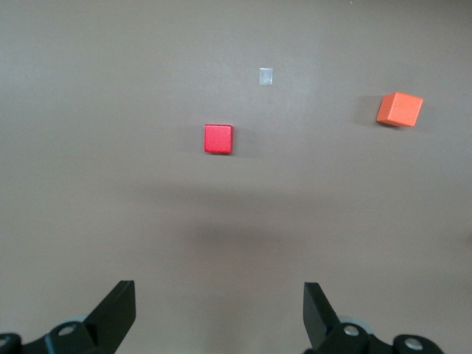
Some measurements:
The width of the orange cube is 6.5 centimetres.
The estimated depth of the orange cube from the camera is 48.4 centimetres.
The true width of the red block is 5.1 centimetres.
